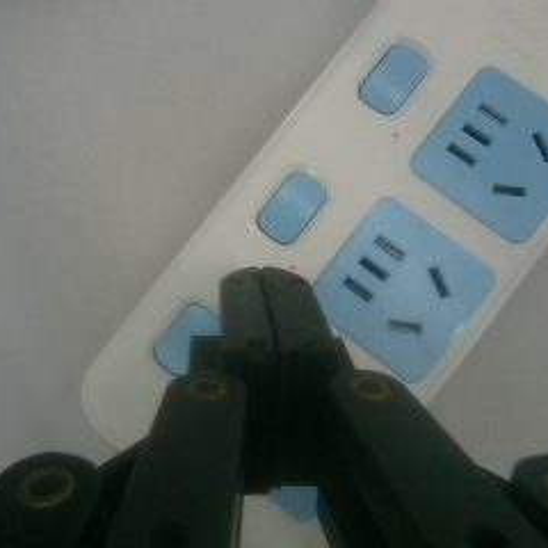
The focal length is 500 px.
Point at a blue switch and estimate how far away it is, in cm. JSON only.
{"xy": [291, 206], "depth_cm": 12.4}
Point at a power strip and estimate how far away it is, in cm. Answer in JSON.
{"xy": [464, 206], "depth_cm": 12.0}
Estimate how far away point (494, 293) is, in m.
0.12
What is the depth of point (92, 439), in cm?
15.2
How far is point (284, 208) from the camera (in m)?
0.12
